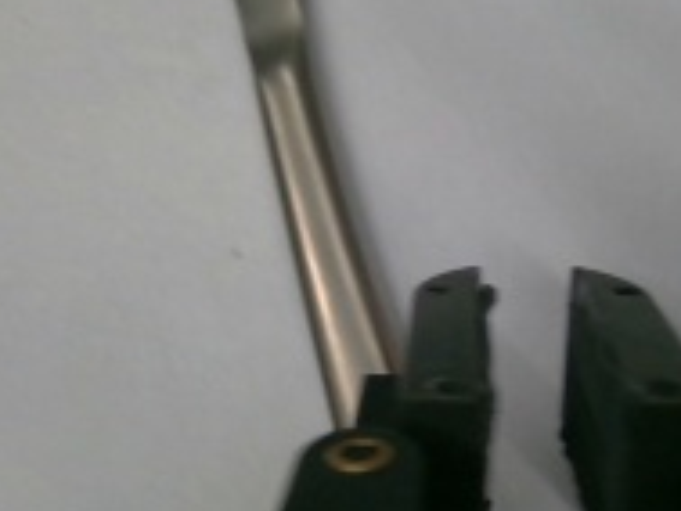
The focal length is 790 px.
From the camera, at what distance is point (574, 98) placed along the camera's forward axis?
136 mm

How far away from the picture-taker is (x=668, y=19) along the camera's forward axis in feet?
0.447

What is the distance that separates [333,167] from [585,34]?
0.170 feet

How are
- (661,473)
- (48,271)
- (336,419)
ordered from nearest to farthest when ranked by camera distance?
(661,473) → (336,419) → (48,271)

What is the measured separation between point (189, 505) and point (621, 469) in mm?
82

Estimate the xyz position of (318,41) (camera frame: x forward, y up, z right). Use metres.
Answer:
(0.149, 0.040, -0.004)

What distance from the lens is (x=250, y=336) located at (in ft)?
0.449

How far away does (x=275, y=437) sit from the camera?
13.1 cm

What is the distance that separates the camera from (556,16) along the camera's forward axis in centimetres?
14.1

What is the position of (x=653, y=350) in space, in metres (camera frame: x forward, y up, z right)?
(0.077, -0.010, 0.032)

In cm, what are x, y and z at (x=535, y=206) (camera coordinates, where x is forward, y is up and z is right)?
(13.3, 0.8, 3.4)

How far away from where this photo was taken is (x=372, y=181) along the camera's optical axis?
0.139 metres

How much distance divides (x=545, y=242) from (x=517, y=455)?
3.6 centimetres

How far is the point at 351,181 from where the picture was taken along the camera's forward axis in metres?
0.140

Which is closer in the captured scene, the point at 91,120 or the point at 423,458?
the point at 423,458

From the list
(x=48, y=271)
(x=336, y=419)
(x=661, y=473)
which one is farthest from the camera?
(x=48, y=271)

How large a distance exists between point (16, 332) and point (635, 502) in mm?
115

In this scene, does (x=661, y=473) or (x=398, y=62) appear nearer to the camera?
(x=661, y=473)

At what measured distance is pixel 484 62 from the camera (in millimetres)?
141

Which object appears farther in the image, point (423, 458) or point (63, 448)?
point (63, 448)

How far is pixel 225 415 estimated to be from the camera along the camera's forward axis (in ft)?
0.440

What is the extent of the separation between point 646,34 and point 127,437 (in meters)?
0.115

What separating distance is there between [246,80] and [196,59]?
0.45 inches
